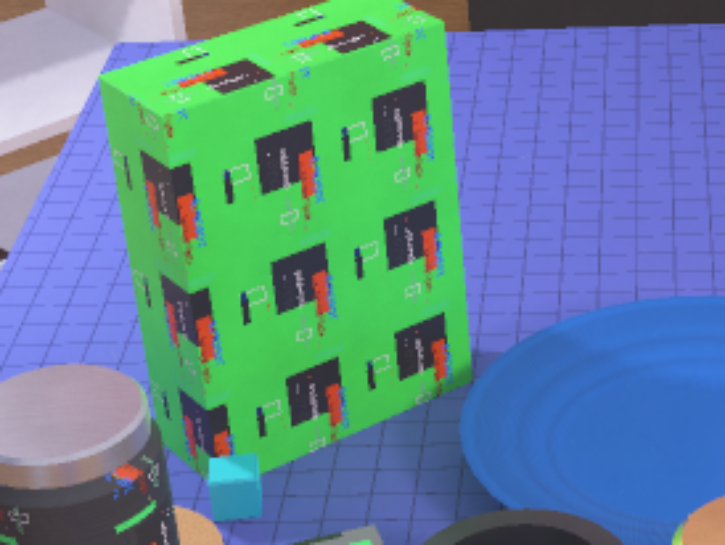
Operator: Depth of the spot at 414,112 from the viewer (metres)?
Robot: 1.080 meters
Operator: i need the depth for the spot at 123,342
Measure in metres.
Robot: 1.238 meters
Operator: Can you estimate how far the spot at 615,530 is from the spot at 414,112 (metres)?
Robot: 0.226 meters
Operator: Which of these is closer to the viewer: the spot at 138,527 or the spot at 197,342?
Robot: the spot at 138,527
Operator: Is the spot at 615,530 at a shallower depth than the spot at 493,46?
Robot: yes
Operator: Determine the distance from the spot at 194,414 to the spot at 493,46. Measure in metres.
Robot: 0.543 meters
